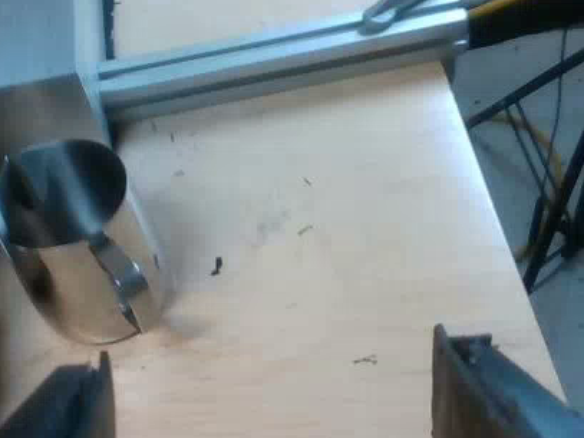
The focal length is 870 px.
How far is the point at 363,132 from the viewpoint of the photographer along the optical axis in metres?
0.555

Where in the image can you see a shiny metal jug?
(75, 237)

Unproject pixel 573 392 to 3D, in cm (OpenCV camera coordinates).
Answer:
(39.6, 24.6, 125.9)

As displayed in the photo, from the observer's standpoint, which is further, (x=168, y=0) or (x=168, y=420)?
(x=168, y=0)

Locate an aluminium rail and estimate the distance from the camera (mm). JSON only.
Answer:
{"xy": [283, 43], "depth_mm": 573}

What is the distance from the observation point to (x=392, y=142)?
54.8cm

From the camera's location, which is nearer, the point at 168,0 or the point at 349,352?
the point at 349,352

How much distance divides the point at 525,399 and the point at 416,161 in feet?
1.445

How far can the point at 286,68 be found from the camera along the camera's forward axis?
571 millimetres

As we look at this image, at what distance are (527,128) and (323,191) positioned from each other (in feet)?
3.571

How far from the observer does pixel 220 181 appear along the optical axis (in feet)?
1.783

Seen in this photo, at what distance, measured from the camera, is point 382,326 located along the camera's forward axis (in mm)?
468

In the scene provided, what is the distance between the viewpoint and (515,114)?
61.39 inches

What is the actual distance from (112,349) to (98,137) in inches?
5.54

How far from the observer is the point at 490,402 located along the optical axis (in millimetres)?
104

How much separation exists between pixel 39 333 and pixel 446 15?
0.321m

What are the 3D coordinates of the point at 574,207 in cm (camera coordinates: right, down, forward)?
(42.2, -1.7, 134.1)

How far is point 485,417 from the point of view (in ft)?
0.343
